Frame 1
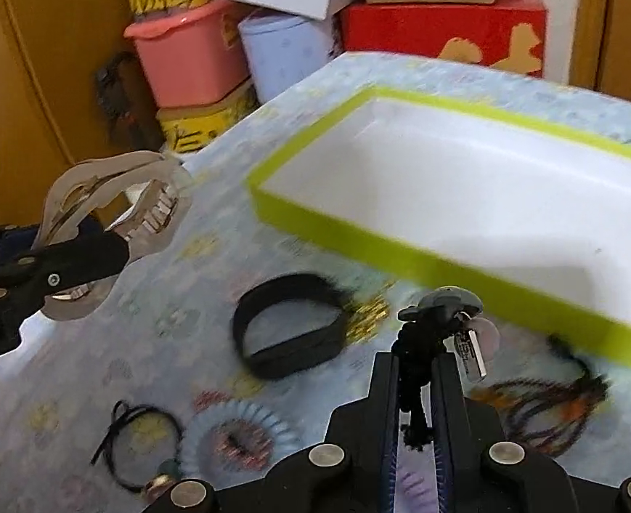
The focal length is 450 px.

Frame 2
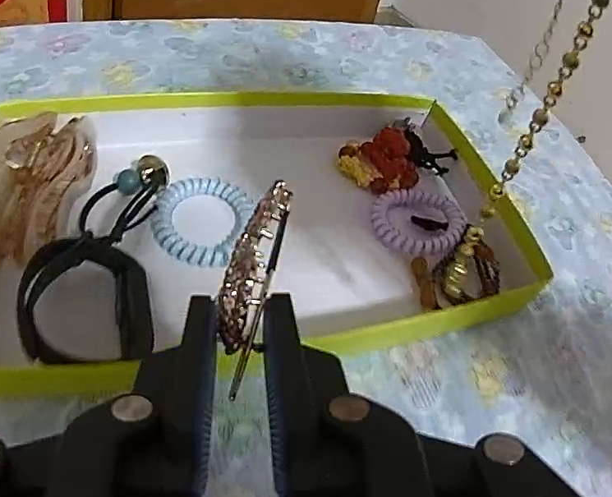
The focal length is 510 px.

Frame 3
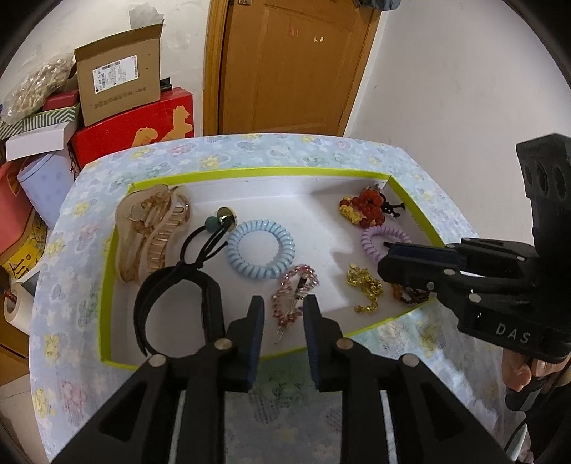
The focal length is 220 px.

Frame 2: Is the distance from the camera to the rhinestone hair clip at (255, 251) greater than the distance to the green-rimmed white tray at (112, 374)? No
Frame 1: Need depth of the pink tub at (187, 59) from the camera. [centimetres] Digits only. 81.6
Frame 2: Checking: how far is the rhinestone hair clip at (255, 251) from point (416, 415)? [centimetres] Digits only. 13.1
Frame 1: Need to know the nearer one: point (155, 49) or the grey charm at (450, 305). grey charm at (450, 305)
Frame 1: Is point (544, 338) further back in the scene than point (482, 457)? Yes
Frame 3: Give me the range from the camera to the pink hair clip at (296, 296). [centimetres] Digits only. 15.0
